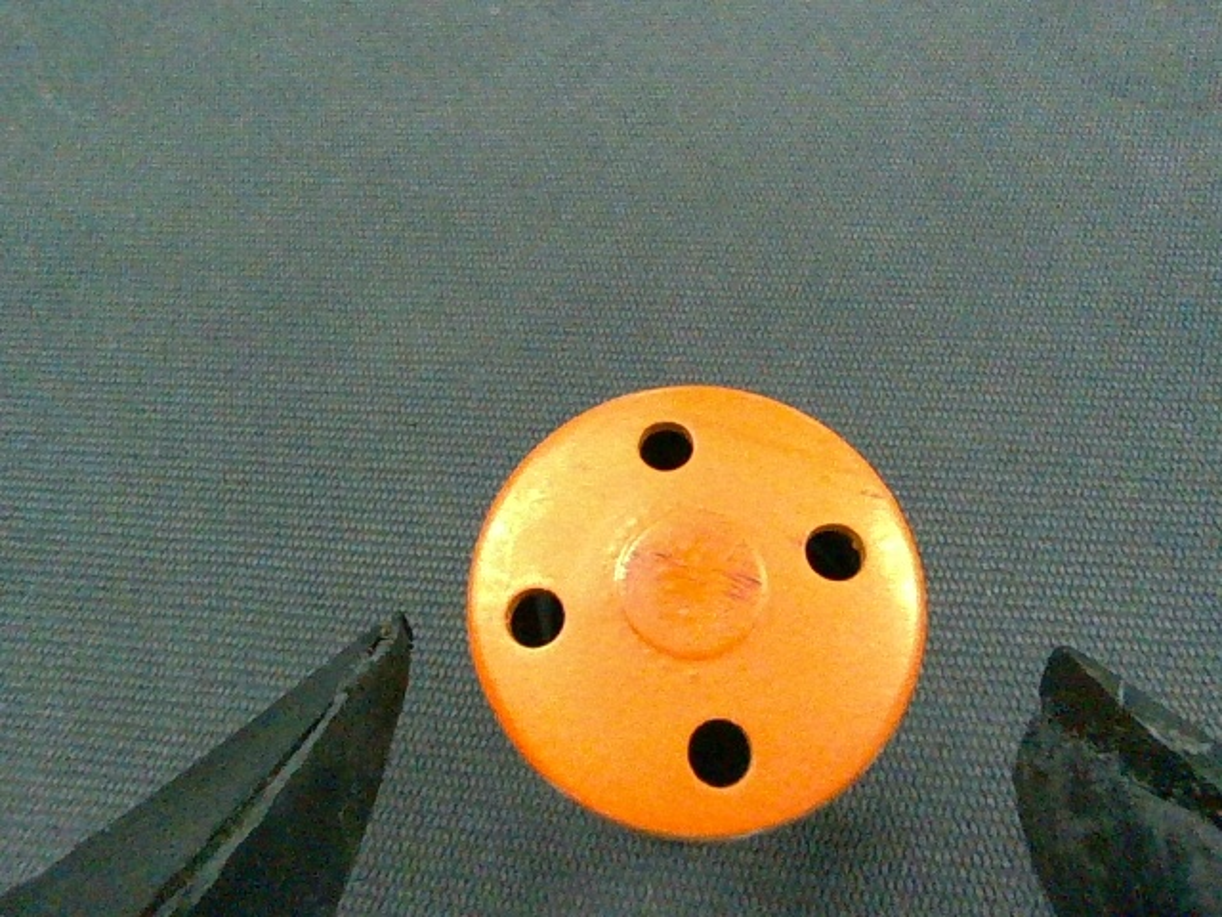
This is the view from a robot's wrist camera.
Operator: check: width of the orange cap < 3.1 cm?
Robot: no
